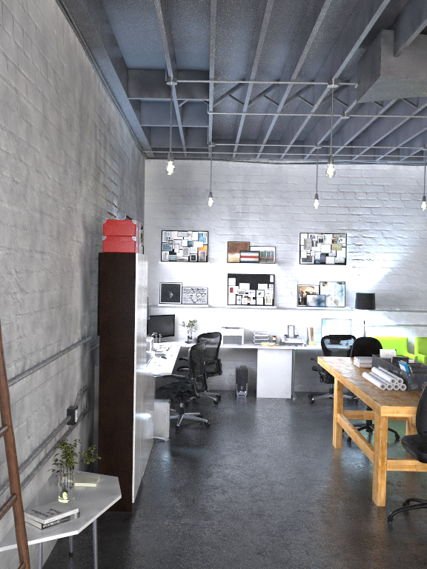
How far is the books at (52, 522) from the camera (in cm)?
363.9
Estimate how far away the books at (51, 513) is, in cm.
362.7
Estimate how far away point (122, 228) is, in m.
5.157
